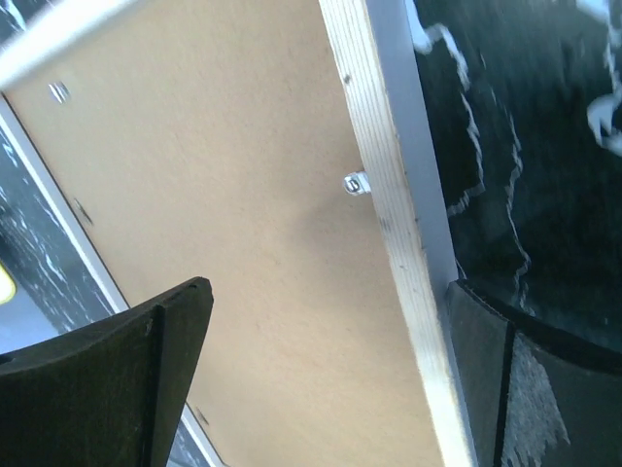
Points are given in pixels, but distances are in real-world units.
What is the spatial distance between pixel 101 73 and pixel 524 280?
24.0 cm

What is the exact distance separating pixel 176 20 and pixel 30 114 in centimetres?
22.6

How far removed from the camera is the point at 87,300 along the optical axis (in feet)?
1.706

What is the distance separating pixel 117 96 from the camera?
0.245m

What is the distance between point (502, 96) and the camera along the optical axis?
0.383 ft

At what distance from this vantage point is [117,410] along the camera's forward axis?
9.2 cm

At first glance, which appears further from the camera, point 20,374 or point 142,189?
point 142,189

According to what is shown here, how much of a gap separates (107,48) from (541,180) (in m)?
0.219

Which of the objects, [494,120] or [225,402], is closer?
[494,120]

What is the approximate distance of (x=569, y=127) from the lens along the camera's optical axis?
0.359 ft

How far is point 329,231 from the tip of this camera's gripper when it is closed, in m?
0.041

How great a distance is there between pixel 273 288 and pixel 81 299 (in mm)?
399

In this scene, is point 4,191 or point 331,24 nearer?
point 331,24

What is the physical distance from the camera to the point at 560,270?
13.0cm

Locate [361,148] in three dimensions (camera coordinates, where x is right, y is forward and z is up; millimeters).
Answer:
(17, 141, 28)

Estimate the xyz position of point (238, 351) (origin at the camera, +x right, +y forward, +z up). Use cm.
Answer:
(-5.2, 31.2, -8.6)

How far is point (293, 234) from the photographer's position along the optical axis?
203 millimetres

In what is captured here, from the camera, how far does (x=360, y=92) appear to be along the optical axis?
13.1 centimetres

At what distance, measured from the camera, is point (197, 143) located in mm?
217

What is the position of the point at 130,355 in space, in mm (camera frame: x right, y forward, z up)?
(-40, 98, -27)

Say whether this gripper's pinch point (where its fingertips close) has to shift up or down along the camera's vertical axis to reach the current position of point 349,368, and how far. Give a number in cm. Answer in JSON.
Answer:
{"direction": "down", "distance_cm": 5.4}

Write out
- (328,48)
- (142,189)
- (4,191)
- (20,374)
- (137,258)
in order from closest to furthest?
(20,374)
(328,48)
(142,189)
(137,258)
(4,191)

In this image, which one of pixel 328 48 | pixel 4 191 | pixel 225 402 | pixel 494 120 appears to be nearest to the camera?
pixel 494 120

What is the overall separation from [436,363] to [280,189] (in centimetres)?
10.0

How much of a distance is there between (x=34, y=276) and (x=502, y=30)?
2.310ft

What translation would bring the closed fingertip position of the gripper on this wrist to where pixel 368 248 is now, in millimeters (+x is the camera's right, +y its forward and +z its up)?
(19, 25, 13)

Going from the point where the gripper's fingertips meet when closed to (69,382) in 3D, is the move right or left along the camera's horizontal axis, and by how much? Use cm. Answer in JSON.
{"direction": "left", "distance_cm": 4.8}
